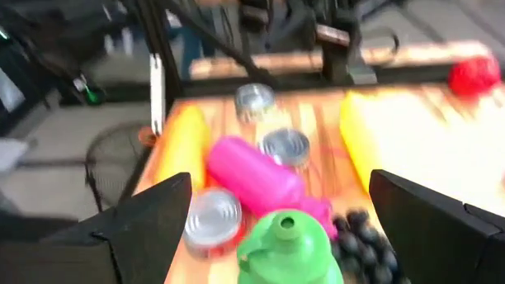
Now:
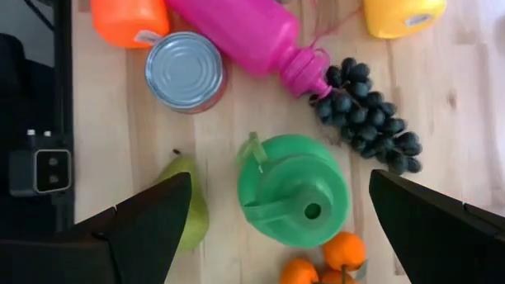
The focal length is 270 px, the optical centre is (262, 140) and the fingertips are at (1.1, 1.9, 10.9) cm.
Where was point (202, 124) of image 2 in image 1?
[218, 269]
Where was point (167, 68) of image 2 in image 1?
[197, 216]
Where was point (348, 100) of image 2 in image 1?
[354, 239]
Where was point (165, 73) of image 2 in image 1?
[195, 221]
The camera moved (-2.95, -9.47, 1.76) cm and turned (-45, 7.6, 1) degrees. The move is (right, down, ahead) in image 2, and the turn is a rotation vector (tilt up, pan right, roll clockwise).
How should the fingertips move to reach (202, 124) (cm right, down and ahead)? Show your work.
Match in image 1: (218, 269)
Lens distortion: small
With the camera's turn undone = (218, 269) rotated by (45, -7.6, -1) degrees = (182, 46)
Parallax in y = 46 − 124 = -78 px
Pixels from centre = 46 − 140 = -94 px
Depth = (focal length × move down − pixels from centre × move ahead) ÷ parallax = (270 × (-9.47) − (-94) × 1.76) ÷ (-78) = (-2556.9 − (-165.44)) ÷ (-78) = -2391.46 ÷ (-78) = 30.7 cm
Right of the camera = (x − centre x) × depth ÷ focal length = (202 − 262) × 30.7 ÷ 270 = -6.8 cm
Down from the camera = (y − centre y) × depth ÷ focal length = (124 − 140) × 30.7 ÷ 270 = -1.8 cm
From the fingertips = (right, down, depth) − fingertips = (-6.8, -1.8, 30.7) − (1.1, 1.9, 10.9) = (-7.9, -3.7, 19.8) cm
If I closed now, would that point be between the fingertips? no
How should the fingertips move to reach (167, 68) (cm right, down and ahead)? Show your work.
Match in image 1: (197, 216)
Lens distortion: small
With the camera's turn undone = (197, 216) rotated by (45, -7.6, -1) degrees = (146, -12)
Parallax in y = -12 − 68 = -80 px
Pixels from centre = -12 − 140 = -152 px
Depth = (focal length × move down − pixels from centre × move ahead) ÷ parallax = (270 × (-9.47) − (-152) × 1.76) ÷ (-80) = (-2556.9 − (-267.52)) ÷ (-80) = -2289.38 ÷ (-80) = 28.6 cm
Right of the camera ≈ -10.2 cm
Down from the camera ≈ -7.7 cm
From the fingertips = (right, down, depth) − fingertips = (-10.2, -7.7, 28.6) − (1.1, 1.9, 10.9) = (-11.3, -9.6, 17.7) cm
If I closed now, would that point be between the fingertips? no
